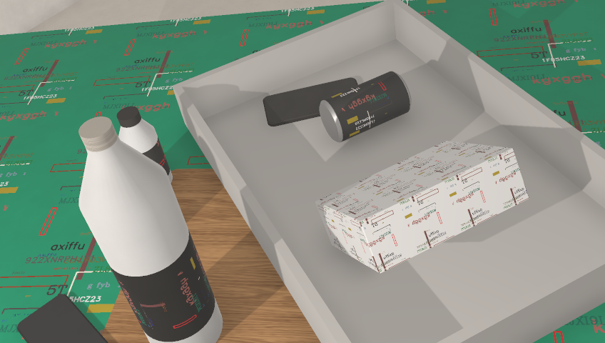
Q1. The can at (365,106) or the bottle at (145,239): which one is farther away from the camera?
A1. the can

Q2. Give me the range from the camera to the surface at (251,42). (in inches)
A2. around 50.4 inches

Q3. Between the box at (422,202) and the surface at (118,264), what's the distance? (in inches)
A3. around 12.6 inches

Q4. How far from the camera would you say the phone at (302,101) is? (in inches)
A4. around 43.6 inches

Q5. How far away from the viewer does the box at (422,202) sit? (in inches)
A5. around 29.7 inches

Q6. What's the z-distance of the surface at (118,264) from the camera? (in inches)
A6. around 27.3 inches

